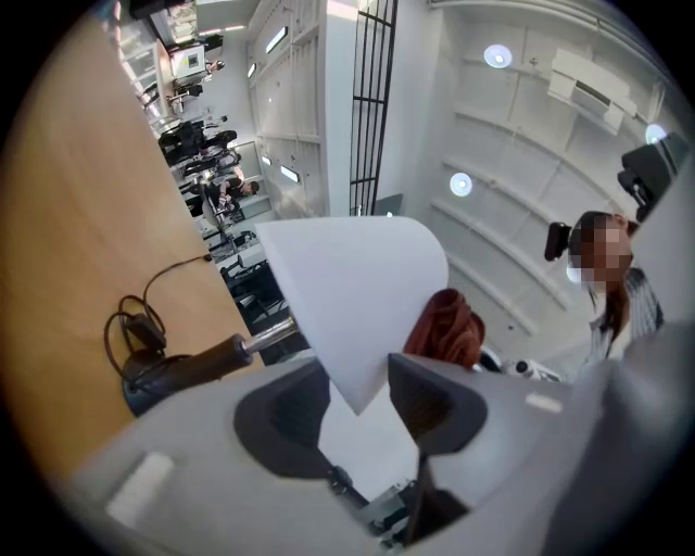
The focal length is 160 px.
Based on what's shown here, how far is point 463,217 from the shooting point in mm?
4017

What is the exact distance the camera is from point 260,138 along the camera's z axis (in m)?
3.635

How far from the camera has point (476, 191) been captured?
3431mm

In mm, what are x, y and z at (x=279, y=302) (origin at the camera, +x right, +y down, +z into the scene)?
(-1103, 381, 2333)

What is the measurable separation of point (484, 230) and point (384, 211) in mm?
2843

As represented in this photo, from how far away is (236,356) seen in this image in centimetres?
11.8

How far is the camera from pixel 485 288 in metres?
3.969

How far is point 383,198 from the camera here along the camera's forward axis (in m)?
3.666

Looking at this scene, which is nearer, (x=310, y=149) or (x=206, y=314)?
(x=206, y=314)

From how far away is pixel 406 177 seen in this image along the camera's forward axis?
3625 millimetres

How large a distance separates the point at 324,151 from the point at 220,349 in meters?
2.746

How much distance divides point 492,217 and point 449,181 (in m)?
1.564

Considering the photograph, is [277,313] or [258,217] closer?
[277,313]

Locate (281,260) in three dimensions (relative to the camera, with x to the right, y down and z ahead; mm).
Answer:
(-39, -10, 86)

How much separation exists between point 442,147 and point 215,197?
5237 millimetres

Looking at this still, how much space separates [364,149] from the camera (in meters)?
2.450

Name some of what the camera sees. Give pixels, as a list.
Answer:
- shade (353, 294)
- dark lamp stem (197, 368)

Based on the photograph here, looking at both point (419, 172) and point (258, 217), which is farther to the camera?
point (258, 217)
